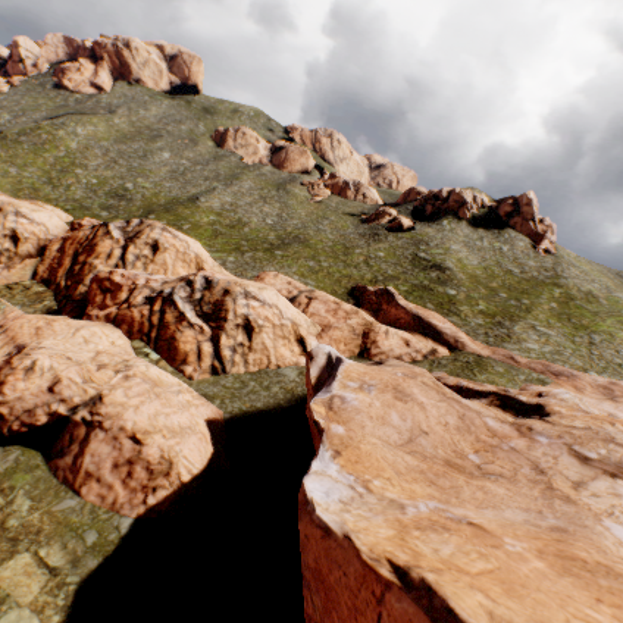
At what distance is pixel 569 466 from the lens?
18.8 m

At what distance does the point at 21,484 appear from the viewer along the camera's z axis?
23.4m

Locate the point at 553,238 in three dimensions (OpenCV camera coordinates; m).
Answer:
(39.66, -11.86, 75.33)

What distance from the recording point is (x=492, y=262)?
2636 inches

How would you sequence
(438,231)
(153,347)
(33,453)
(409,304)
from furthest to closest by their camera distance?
(438,231)
(409,304)
(153,347)
(33,453)

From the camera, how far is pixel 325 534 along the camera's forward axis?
39.3 feet

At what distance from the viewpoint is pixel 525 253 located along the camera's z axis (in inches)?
2793

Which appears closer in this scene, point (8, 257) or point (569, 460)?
point (569, 460)

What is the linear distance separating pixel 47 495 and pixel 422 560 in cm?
1978

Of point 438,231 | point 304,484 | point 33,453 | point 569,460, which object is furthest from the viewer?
point 438,231

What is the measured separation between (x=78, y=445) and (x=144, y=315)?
13.9 meters

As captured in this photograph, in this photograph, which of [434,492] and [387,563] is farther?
[434,492]

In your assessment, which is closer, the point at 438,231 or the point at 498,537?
the point at 498,537

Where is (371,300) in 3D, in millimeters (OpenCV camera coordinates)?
(6578, -1177, 50720)

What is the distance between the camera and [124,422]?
2504 centimetres

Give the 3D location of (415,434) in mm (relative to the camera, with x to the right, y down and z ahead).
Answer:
(4670, 5478, 20717)

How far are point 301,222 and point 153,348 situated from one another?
157 feet

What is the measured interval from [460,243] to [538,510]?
61603 millimetres

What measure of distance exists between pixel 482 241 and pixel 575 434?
188 feet

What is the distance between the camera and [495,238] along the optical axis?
242 feet

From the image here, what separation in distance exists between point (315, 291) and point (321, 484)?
110 ft

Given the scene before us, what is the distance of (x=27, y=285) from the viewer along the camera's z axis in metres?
46.1

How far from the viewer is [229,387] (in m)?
33.9
